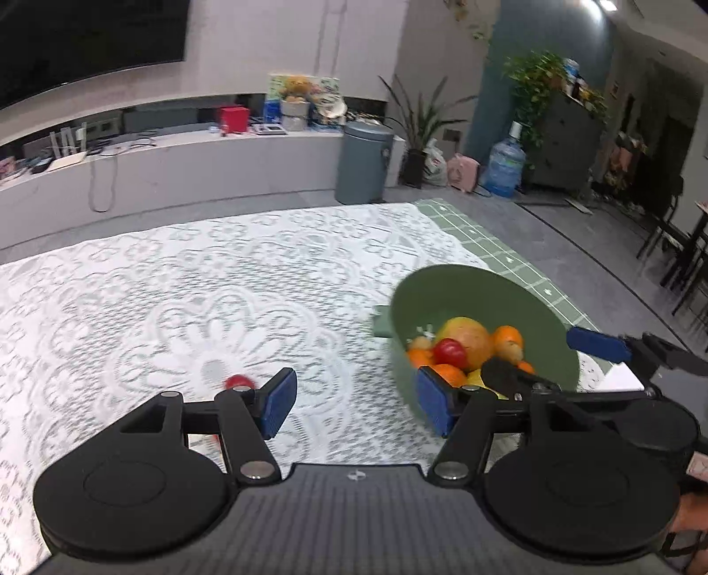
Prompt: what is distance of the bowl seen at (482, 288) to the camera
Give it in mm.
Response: That's 356mm.

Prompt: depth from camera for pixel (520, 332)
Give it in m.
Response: Approximately 0.342m.

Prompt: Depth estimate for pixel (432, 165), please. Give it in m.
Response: About 1.951m.

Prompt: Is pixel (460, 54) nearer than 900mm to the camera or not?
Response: No

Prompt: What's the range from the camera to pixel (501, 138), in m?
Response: Looks like 2.311m.

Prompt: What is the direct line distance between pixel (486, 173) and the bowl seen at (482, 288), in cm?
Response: Best guess: 223.2cm.

